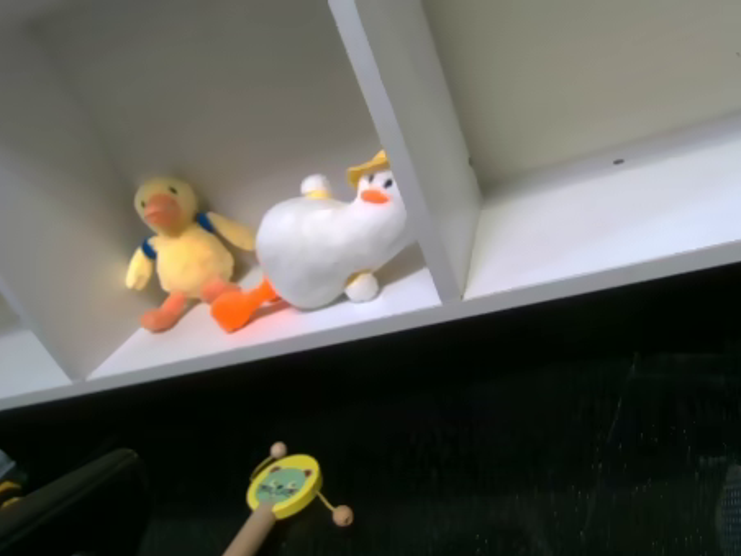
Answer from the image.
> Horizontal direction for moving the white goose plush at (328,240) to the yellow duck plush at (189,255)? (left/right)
left
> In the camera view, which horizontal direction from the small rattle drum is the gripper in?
right
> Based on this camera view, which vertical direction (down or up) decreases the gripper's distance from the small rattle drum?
down
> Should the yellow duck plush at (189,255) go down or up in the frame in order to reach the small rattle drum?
down
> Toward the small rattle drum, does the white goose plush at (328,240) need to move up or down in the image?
down
